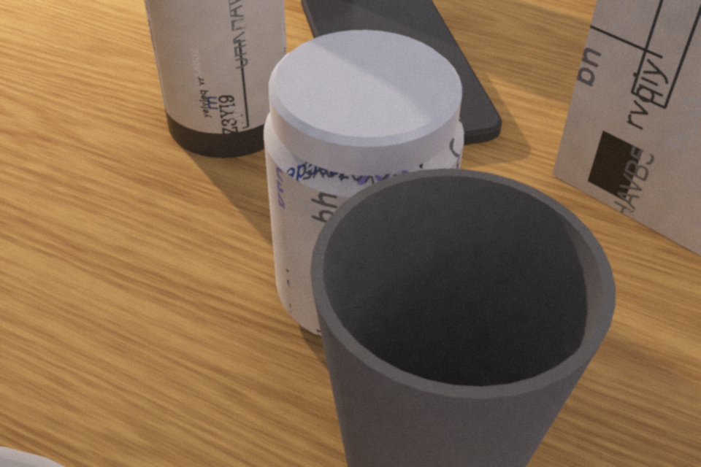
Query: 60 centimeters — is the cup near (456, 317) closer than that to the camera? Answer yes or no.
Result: yes
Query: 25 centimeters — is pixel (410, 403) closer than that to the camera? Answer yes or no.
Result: yes
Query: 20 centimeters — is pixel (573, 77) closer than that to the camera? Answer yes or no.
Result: no
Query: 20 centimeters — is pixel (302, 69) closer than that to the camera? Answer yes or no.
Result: no
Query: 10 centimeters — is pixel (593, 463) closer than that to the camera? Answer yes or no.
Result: no
